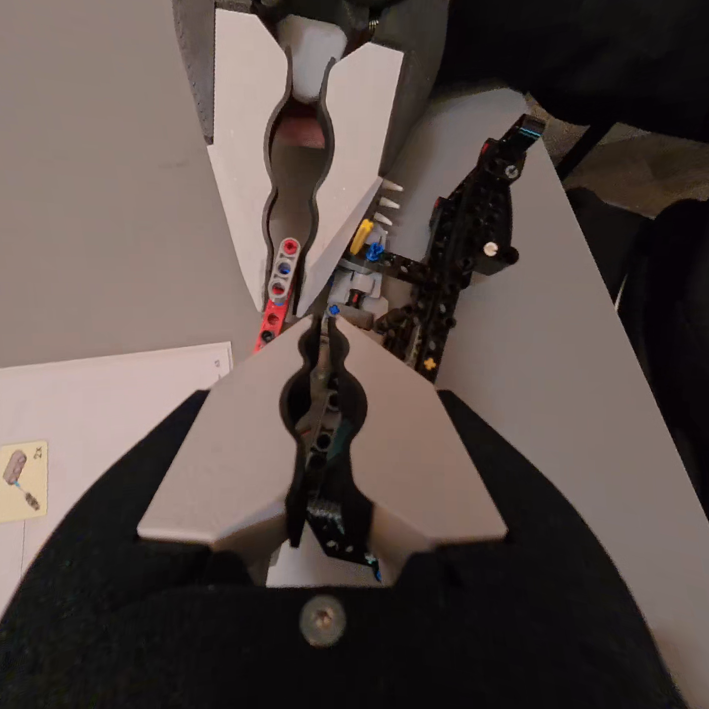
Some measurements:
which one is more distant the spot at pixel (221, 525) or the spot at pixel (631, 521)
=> the spot at pixel (631, 521)
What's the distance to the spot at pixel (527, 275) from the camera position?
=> 0.225 metres
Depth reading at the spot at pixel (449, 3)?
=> 0.201 metres
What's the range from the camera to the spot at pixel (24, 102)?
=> 0.221 metres
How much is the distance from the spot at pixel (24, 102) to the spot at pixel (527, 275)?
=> 0.321 metres
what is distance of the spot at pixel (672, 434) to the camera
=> 0.239 metres
